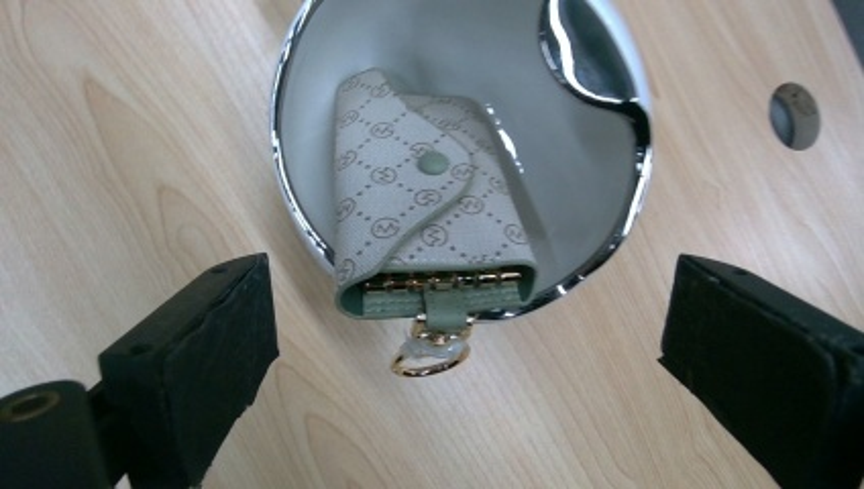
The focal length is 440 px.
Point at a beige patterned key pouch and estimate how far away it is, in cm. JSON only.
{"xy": [433, 249], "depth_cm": 13.5}
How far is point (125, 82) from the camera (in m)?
0.199
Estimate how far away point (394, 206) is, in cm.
13.8
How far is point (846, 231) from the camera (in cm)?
32.2
